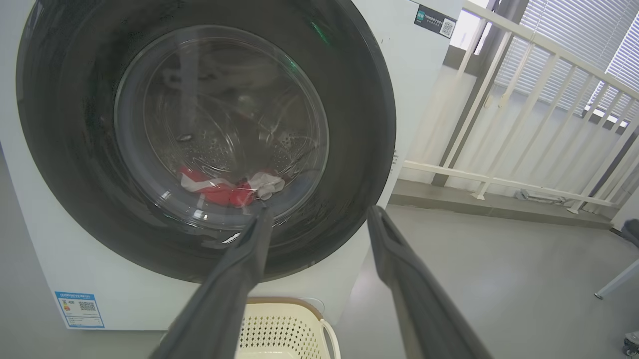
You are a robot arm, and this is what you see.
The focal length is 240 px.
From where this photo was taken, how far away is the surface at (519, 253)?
I'd estimate 1.29 metres.
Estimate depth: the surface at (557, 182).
Close to 1.79 metres.
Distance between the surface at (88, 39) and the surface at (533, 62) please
It's about 1.91 metres.
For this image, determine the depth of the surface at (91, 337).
Approximately 0.50 metres.
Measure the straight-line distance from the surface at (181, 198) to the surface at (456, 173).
Best guess: 1.62 metres.
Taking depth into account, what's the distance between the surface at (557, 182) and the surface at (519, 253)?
Approximately 0.98 metres.
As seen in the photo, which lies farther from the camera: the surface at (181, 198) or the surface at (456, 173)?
The surface at (456, 173), by depth.
